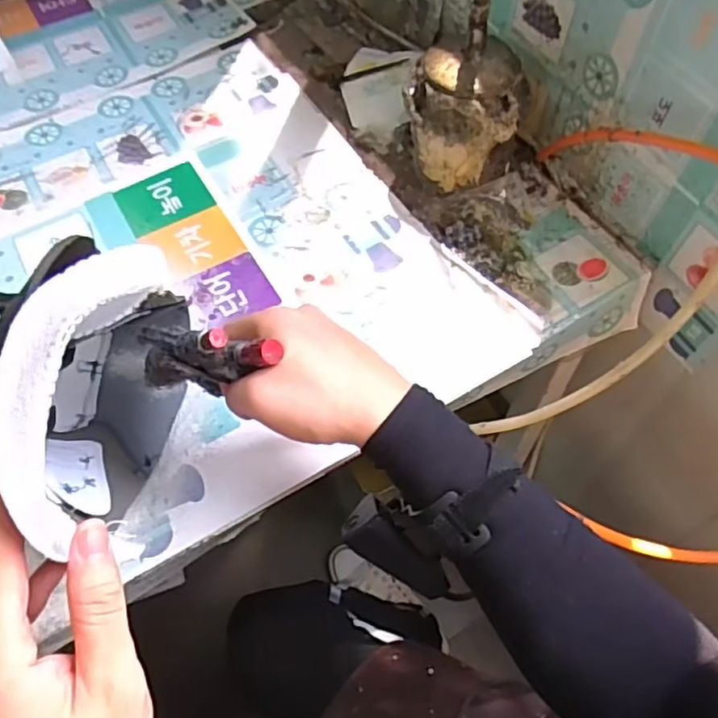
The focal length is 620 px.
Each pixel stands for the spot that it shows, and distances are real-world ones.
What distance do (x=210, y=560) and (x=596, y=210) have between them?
35.89 inches

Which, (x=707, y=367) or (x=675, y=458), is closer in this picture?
(x=707, y=367)

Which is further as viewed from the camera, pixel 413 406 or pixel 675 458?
pixel 675 458

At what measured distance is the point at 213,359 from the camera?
36.0cm

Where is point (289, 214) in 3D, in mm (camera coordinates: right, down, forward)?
(-69, -144, 619)

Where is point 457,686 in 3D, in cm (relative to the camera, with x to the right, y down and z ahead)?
(9.3, 31.0, 58.5)

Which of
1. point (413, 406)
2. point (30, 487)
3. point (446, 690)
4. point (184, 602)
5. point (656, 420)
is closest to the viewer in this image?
point (30, 487)

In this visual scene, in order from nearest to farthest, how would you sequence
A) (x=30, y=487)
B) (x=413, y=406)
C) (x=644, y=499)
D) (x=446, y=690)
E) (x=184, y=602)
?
1. (x=30, y=487)
2. (x=413, y=406)
3. (x=446, y=690)
4. (x=644, y=499)
5. (x=184, y=602)

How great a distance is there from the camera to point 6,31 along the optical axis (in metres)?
0.802

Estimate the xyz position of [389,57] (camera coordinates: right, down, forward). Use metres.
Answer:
(0.034, -0.336, 0.691)

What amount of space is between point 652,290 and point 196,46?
60.1 cm

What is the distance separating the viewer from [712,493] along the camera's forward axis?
27.32 inches

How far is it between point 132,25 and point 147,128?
213mm

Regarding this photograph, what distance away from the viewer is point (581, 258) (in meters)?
0.583

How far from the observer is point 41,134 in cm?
69.4

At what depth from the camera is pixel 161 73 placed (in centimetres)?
74.4

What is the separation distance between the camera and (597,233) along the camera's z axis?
23.50 inches

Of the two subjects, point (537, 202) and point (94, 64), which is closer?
point (537, 202)

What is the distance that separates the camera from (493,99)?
20.89 inches

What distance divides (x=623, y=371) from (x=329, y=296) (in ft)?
0.844

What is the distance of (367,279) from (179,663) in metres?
0.864

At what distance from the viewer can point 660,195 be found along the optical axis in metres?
0.544

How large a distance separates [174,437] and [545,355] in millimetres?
344
